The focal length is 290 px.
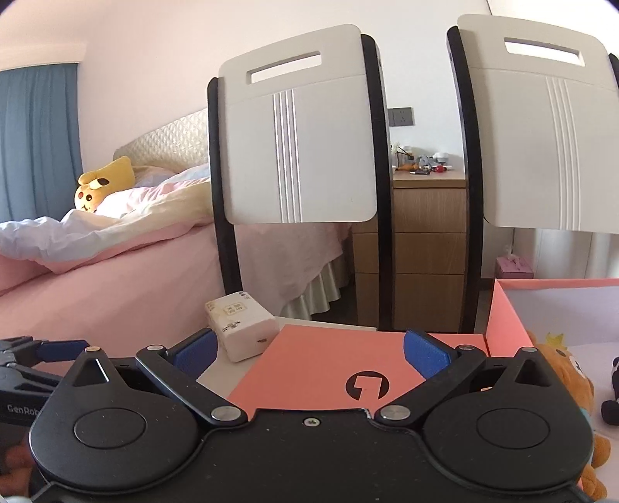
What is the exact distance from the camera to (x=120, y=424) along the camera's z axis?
4.4cm

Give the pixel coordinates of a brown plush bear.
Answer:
(569, 372)

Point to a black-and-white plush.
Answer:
[613,391]

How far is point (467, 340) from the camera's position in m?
0.33

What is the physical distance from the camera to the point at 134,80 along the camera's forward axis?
58.76 inches

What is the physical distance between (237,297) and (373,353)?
260 millimetres

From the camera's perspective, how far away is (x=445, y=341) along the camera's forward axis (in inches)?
13.35

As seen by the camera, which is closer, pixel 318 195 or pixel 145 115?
pixel 318 195

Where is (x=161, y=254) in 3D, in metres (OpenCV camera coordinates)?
(-0.268, -0.009, 0.457)

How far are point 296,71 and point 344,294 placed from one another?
0.88 metres

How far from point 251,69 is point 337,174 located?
0.848ft

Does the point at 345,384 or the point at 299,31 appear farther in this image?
the point at 299,31

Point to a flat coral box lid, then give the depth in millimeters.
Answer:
[333, 372], 320 millimeters

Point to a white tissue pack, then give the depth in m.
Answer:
(242, 325), 0.399 m

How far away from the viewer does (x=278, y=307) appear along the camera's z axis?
0.72 metres

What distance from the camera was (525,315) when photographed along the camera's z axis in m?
0.30

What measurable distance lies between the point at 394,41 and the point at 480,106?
1006mm

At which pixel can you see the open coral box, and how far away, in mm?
(507,313), 256 mm

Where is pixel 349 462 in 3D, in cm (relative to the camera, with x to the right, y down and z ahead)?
(0.7, 3.7, 4.3)

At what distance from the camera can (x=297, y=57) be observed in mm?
395

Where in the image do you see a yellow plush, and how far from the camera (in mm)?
[105,186], 1024 mm

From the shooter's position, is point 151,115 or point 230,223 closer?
point 230,223

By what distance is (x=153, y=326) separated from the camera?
0.40 meters
